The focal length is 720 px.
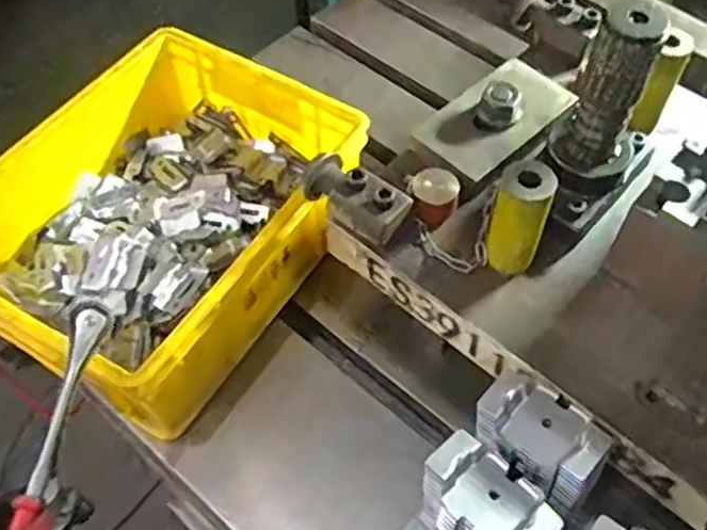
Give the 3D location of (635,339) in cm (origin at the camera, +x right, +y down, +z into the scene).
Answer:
(22.0, 5.8, 55.0)

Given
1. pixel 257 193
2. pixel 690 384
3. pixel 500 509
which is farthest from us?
pixel 257 193

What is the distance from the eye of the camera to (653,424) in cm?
50.8

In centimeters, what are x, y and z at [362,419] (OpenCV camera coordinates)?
(0.8, 14.1, 65.5)

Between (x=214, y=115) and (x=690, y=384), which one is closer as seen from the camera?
(x=690, y=384)

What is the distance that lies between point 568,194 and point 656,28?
0.148 metres

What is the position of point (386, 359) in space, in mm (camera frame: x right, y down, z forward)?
(34, 95, 719)

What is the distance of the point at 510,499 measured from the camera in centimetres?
47.9

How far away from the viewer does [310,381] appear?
0.677 metres

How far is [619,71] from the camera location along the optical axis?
508 millimetres

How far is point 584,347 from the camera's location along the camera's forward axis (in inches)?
21.65

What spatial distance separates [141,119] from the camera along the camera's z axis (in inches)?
30.50

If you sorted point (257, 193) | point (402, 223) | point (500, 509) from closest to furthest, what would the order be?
point (500, 509)
point (402, 223)
point (257, 193)

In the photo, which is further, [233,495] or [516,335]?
[233,495]

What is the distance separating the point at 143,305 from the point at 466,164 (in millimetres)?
305

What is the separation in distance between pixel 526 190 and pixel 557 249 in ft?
0.339

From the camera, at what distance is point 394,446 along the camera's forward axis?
64.1 cm

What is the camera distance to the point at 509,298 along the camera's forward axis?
1.881ft

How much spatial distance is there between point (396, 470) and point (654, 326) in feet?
0.822

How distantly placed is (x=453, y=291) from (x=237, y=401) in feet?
0.763

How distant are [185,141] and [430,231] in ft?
1.060

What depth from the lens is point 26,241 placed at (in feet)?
2.360

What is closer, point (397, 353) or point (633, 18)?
point (633, 18)
